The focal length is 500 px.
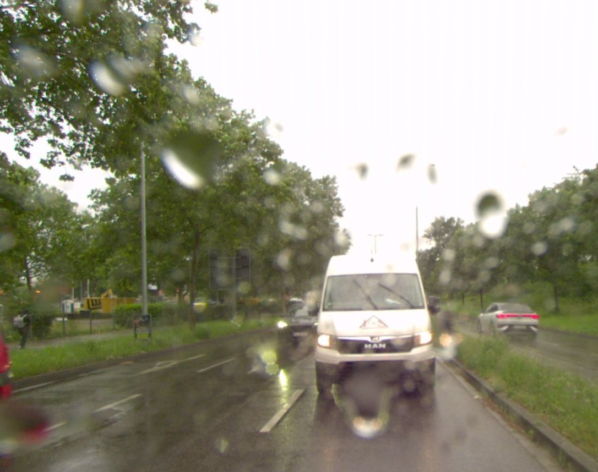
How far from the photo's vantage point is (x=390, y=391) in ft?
28.1

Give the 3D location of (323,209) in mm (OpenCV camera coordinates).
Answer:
(2673, -2332, 47027)

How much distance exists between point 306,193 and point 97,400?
129ft

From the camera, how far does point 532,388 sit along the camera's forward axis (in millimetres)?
6678

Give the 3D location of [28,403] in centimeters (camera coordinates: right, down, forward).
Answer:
(-479, 309, 968)

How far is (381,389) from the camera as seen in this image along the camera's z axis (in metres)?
7.28

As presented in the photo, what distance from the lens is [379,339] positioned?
24.8 ft

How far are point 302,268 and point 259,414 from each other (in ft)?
160

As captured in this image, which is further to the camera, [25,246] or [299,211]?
[299,211]

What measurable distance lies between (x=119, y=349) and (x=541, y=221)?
98.2ft

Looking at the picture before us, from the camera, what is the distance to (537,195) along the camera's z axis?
3681cm

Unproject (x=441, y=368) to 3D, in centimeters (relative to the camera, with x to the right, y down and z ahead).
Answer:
(353, 321, 1153)

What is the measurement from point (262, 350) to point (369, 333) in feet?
36.2

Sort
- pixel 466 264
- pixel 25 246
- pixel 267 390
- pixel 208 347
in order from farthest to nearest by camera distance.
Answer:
1. pixel 466 264
2. pixel 208 347
3. pixel 25 246
4. pixel 267 390

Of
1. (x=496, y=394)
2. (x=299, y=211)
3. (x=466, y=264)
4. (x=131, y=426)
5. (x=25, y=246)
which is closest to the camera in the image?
(x=496, y=394)

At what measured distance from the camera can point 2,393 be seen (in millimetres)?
7099

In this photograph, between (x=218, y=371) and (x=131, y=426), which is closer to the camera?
(x=131, y=426)

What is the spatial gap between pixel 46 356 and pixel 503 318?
15.1 m

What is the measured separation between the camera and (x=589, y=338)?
20.9 meters

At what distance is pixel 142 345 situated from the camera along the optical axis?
1885 centimetres

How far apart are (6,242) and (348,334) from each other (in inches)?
482

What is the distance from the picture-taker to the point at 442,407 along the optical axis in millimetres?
7144

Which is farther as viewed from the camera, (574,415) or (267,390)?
(267,390)
